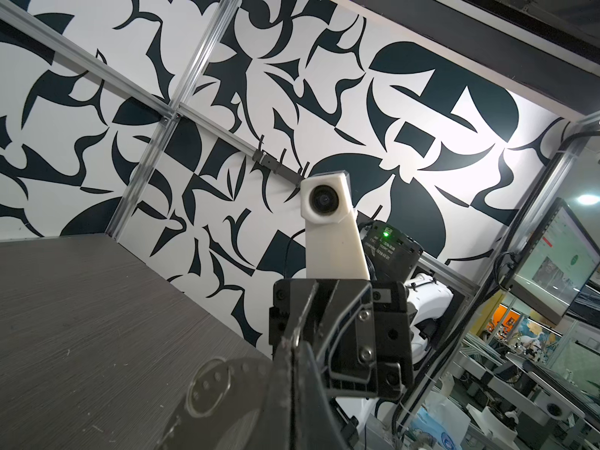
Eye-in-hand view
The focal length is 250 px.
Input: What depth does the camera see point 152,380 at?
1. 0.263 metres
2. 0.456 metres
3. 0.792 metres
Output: 2
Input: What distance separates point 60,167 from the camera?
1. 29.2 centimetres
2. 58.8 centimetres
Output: 2
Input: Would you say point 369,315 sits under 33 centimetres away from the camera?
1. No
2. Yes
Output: 2
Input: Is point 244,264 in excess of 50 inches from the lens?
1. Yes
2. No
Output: 2
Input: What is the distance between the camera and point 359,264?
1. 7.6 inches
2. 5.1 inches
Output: 1
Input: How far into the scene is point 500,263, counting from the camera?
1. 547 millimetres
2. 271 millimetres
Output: 1
